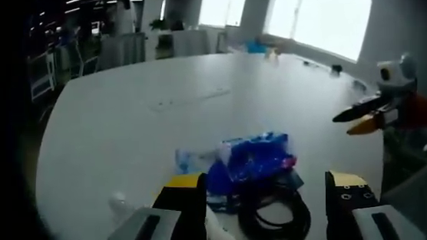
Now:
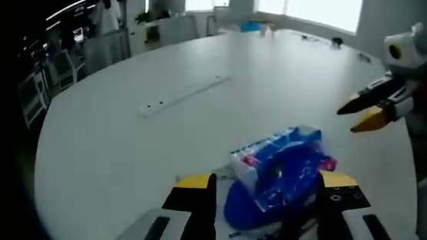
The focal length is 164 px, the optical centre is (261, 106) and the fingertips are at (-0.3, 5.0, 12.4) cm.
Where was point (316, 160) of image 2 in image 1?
[280, 156]
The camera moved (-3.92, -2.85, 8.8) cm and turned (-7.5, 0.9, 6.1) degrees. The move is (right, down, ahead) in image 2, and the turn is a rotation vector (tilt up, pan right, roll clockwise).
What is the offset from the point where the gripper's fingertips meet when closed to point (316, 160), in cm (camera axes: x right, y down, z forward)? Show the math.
Match in image 1: (280, 156)
Lens distortion: too large to triangulate
Depth ≈ 22.2 cm
Right of the camera ≈ 8.0 cm
Down from the camera ≈ 8.0 cm
From the fingertips = (right, down, depth) - fingertips = (8.0, 8.0, 22.2) - (-0.3, 5.0, 12.4) = (8.3, 3.0, 9.8) cm
Between the fingers? no
